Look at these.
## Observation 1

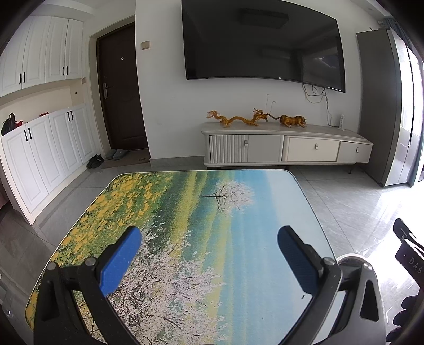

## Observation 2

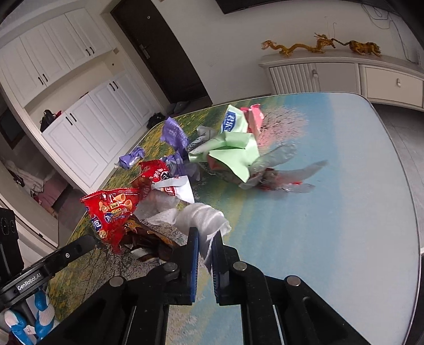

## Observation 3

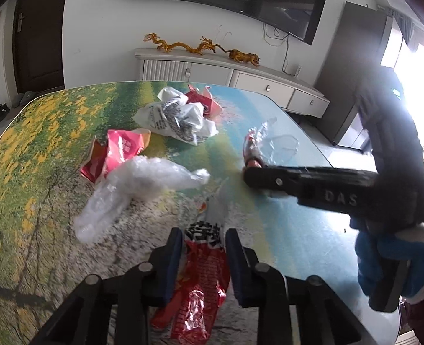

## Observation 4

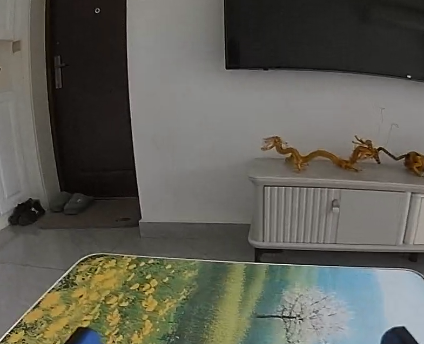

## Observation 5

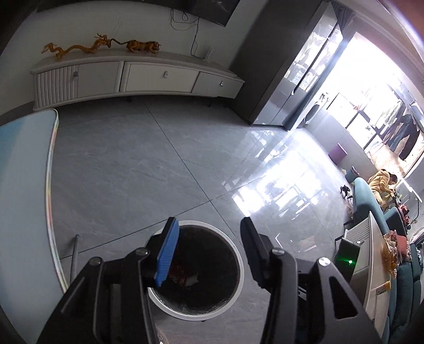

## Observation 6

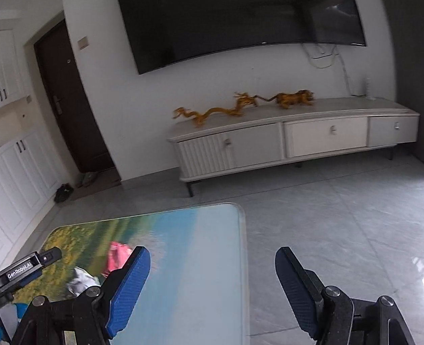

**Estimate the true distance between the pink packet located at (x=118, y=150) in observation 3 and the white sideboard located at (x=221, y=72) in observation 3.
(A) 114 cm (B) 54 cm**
(A)

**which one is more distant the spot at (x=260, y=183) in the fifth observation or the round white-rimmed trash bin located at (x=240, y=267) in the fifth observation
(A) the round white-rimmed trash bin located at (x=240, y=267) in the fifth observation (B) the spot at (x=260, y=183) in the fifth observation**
(B)

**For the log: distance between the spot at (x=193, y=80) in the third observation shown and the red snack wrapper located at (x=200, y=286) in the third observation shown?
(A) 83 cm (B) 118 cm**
(B)

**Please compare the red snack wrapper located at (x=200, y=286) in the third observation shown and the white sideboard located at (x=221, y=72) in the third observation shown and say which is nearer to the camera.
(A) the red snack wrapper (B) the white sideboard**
(A)

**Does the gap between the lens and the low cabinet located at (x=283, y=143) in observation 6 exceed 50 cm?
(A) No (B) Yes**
(B)

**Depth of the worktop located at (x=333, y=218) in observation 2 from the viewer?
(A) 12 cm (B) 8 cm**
(A)

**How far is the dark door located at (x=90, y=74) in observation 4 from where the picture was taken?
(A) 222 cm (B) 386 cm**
(A)

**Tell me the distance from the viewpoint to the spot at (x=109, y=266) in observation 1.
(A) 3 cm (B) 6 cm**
(B)

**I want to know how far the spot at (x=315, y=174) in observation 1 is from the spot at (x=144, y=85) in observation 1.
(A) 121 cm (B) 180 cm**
(B)

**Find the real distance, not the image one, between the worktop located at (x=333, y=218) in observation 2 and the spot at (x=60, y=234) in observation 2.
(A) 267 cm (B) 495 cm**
(A)

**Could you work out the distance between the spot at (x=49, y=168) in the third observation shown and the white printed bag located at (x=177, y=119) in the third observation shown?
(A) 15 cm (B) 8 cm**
(A)

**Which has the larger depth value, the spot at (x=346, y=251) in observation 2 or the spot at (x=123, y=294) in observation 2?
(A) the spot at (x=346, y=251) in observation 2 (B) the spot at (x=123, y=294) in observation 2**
(A)

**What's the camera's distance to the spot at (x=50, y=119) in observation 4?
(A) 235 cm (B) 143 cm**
(A)

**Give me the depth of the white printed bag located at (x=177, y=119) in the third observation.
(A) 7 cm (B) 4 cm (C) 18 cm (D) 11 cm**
(C)

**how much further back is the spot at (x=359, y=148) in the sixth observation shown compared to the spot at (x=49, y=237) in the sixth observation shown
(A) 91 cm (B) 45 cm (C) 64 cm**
(C)

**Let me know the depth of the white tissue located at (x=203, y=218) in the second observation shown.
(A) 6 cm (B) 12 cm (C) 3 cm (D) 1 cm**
(B)

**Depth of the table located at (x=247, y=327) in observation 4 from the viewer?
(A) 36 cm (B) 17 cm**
(A)

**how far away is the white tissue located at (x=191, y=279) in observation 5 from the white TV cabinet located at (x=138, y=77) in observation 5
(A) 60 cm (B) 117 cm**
(B)

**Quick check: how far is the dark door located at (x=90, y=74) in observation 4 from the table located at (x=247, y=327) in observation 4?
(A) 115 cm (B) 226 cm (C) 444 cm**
(B)

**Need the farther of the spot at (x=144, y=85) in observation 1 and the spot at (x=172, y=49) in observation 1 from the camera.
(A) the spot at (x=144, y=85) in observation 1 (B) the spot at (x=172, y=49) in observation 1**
(A)

